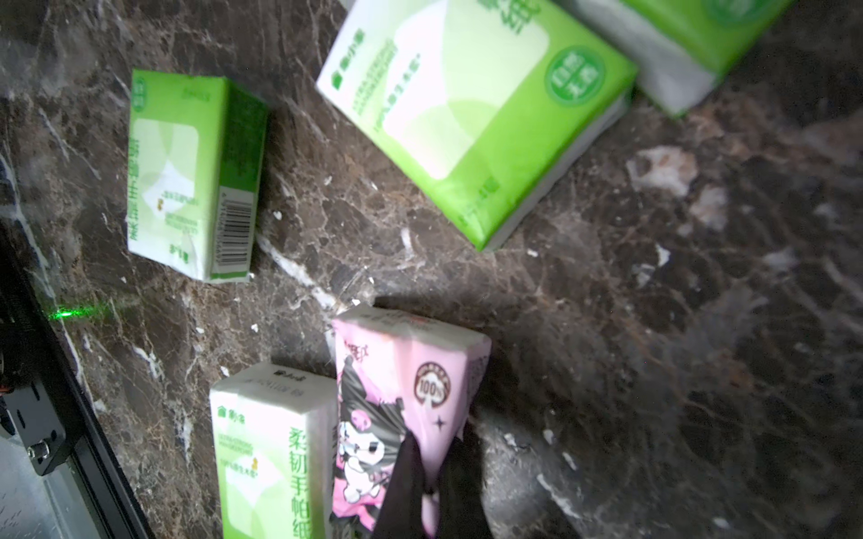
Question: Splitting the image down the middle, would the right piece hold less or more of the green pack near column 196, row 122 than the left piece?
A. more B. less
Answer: B.

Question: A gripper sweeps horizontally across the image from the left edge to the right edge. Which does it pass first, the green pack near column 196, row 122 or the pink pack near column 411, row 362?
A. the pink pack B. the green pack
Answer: B.

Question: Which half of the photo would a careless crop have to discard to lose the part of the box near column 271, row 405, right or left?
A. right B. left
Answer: B.

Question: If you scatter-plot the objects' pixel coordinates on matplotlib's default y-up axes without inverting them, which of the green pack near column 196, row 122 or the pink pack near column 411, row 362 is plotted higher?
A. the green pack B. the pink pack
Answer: B.

